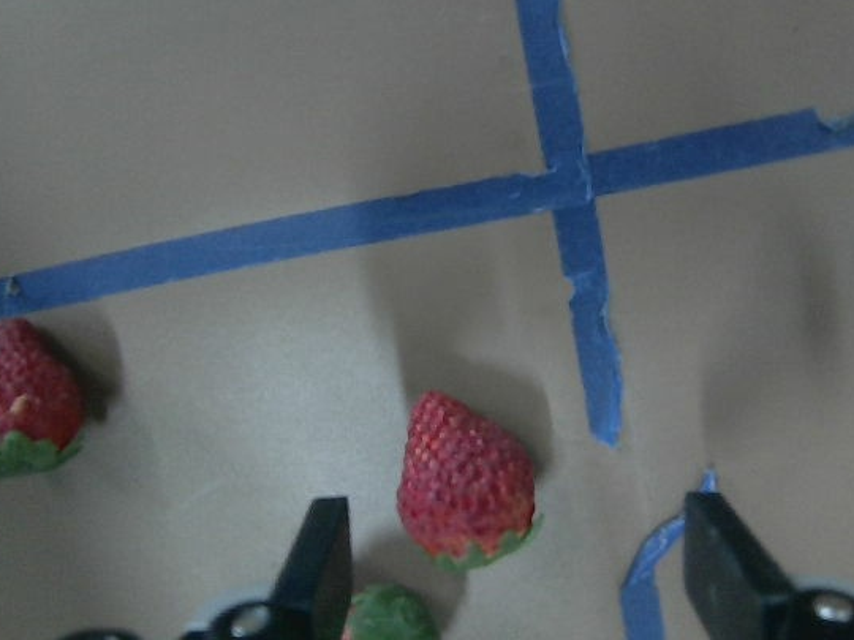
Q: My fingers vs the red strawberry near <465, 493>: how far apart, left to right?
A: 0.4in to the left
